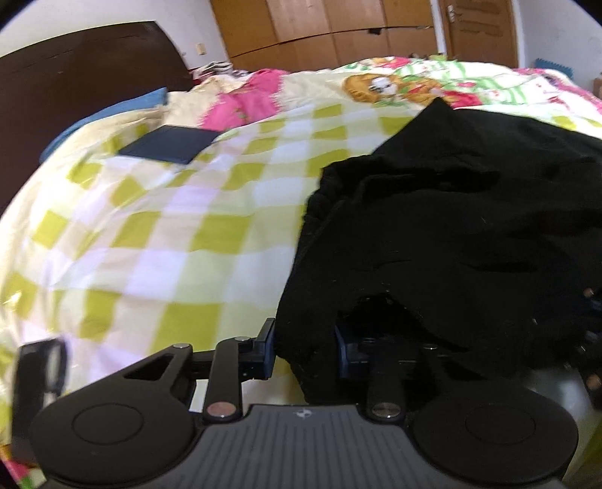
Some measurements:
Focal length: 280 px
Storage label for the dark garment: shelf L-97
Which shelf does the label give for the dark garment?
The label gives shelf L-97.

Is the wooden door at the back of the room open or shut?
The wooden door is shut.

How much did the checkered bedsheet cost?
Can't tell from the photo.

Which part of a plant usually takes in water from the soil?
The roots usually take in water from the soil.

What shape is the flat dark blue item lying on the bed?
It looks rectangular.

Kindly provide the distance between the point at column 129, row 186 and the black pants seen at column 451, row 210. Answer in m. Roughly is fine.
0.45 meters.

